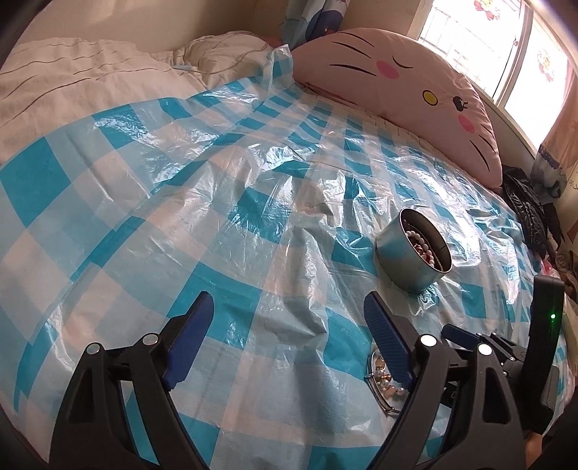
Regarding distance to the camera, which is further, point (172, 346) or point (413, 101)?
point (413, 101)

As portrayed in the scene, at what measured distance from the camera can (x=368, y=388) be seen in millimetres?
127

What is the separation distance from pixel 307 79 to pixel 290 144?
557 millimetres

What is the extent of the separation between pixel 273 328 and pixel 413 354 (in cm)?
10.5

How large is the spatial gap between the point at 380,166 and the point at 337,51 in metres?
0.543

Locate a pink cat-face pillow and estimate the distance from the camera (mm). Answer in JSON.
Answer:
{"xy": [415, 90], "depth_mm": 612}

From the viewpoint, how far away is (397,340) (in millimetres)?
74

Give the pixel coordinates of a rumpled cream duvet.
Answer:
(80, 76)

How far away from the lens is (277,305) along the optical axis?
0.546 ft

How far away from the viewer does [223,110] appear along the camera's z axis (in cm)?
34.4

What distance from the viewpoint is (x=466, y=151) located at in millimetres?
641

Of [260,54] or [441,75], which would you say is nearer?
[260,54]

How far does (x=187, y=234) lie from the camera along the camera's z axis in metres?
0.173

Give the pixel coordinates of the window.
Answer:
(506, 47)

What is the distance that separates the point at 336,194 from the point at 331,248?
9.4 cm

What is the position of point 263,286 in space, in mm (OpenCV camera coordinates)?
(-19, 41, 177)

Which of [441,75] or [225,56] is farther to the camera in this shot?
[441,75]

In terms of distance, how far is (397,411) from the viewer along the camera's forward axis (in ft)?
0.386

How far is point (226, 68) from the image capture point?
0.452 meters

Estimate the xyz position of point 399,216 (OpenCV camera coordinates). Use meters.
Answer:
(0.129, -0.022, 0.234)

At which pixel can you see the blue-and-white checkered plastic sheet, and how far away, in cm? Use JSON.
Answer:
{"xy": [181, 203], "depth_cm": 18.3}
